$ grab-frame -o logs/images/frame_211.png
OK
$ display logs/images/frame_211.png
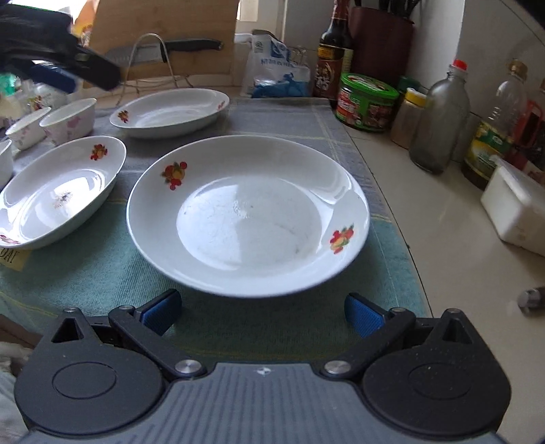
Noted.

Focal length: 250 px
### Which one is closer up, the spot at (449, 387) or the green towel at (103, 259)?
the spot at (449, 387)

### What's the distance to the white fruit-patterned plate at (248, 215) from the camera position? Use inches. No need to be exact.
approx. 8 in

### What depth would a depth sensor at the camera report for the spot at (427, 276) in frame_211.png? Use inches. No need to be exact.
approx. 7 in

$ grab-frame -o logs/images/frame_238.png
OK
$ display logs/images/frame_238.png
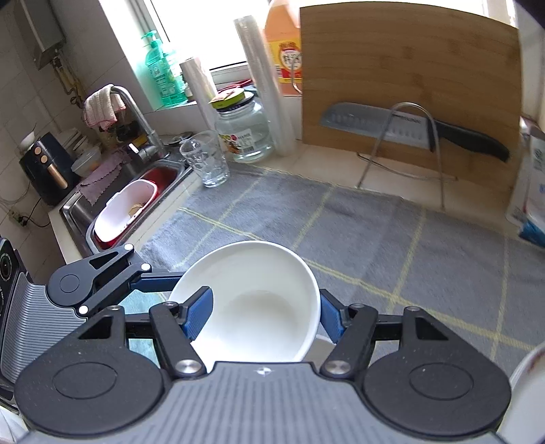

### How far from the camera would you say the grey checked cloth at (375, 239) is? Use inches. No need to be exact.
approx. 12 in

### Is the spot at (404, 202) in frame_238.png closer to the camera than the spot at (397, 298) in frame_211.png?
no

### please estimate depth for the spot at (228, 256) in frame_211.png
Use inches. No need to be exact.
approx. 7 in

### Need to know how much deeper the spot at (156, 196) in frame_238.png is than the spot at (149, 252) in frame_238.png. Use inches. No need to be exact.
approx. 6 in

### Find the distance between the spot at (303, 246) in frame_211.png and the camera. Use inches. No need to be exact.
approx. 7 in

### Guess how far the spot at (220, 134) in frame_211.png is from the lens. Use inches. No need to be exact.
approx. 12 in

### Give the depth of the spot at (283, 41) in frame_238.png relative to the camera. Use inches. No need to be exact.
approx. 15 in

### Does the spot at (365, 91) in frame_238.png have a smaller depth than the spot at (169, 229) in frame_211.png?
no

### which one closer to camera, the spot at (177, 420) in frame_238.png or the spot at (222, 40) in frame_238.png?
the spot at (177, 420) in frame_238.png

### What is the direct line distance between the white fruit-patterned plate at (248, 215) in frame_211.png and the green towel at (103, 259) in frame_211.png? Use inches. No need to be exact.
approx. 5 in

